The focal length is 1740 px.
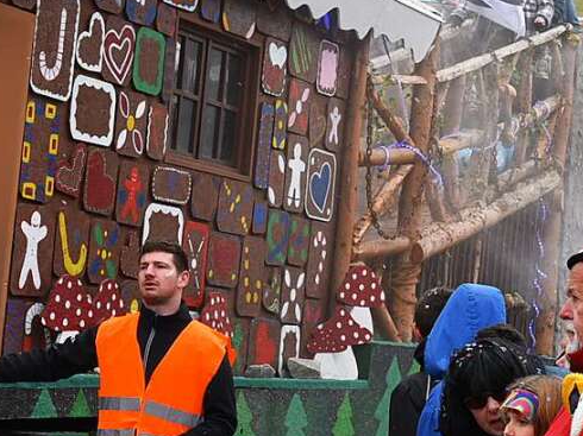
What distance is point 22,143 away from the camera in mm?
7469

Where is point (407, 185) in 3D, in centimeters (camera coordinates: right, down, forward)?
(78, -22, 1174)

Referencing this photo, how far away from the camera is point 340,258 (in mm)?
9971

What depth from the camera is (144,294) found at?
22.0 ft

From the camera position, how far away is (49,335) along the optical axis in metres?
7.66

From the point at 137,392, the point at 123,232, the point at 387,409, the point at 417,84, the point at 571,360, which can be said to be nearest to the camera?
the point at 571,360

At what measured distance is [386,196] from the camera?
36.9 feet

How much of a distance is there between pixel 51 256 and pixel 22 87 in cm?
75

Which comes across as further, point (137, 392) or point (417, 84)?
point (417, 84)

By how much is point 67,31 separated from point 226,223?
1610mm

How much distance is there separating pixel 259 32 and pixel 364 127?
5.50 ft

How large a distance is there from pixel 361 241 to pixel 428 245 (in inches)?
38.5

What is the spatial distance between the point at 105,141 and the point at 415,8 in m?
2.76

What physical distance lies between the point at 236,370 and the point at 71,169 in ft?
5.76

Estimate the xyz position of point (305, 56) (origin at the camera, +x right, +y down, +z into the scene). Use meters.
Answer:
(0.08, -0.88, 9.58)

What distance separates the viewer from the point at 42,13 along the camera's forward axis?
7546 millimetres

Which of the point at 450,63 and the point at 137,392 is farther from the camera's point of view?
the point at 450,63

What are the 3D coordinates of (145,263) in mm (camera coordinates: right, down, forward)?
(-561, 174, 6729)

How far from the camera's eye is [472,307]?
5990 millimetres

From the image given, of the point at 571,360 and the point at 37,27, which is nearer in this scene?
the point at 571,360

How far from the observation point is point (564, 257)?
14.5m

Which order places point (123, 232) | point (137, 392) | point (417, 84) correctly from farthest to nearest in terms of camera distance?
point (417, 84) → point (123, 232) → point (137, 392)

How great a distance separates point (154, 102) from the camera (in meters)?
8.33
